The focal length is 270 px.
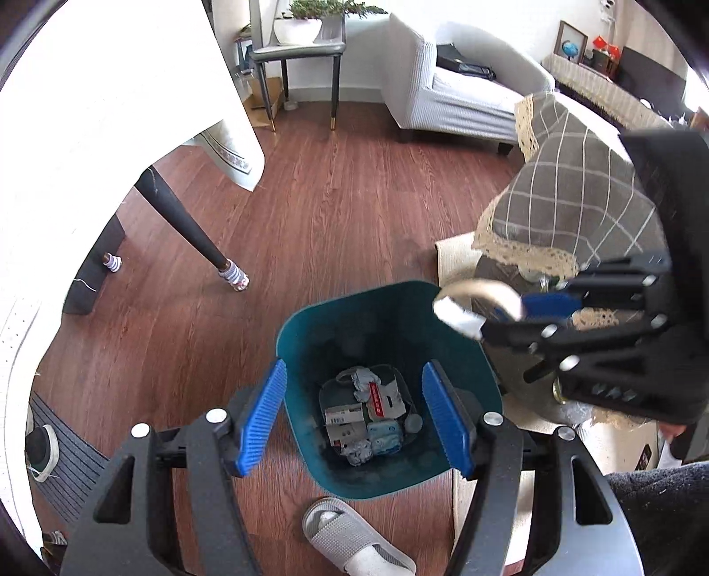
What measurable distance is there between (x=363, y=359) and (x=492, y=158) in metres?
1.162

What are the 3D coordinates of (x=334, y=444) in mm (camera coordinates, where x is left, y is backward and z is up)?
(33, -459, -285)

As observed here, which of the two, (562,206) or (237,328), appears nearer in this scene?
(562,206)

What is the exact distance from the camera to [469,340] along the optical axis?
30.2 centimetres

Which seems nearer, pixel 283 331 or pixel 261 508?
pixel 283 331

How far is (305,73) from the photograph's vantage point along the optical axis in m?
1.200

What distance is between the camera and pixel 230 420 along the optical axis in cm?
7.8

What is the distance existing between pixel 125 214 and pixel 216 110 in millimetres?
984

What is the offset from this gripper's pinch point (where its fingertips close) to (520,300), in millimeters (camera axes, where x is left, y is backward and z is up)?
(-101, -11, 31)

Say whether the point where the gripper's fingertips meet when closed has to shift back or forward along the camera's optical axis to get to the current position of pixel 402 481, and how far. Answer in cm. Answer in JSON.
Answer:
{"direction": "forward", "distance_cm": 10.5}

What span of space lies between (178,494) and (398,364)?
0.575 m

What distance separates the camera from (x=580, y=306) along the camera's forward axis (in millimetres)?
117

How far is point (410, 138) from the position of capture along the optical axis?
3.529ft

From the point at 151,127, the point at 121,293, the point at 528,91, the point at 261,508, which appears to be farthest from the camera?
the point at 528,91

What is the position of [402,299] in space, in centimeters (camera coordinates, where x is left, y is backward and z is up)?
(-6.6, -35.6, -0.7)

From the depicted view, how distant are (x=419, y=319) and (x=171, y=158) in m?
1.418

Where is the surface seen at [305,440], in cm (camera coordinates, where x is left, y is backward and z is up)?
(5.3, -27.1, -16.4)

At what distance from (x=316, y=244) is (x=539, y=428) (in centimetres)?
75.1

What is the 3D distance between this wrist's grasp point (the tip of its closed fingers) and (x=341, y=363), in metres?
0.376

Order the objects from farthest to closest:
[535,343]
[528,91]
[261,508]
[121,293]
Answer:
[528,91] → [121,293] → [261,508] → [535,343]

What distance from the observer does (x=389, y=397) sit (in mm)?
492

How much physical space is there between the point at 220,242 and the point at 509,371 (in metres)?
0.801

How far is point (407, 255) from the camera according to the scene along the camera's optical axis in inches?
28.46

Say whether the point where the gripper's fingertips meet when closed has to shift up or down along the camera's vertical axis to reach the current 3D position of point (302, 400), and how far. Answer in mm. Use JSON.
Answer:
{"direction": "down", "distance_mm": 117}

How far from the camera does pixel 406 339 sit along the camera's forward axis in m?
0.451

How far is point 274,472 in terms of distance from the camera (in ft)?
1.425

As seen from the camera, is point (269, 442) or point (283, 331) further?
point (269, 442)
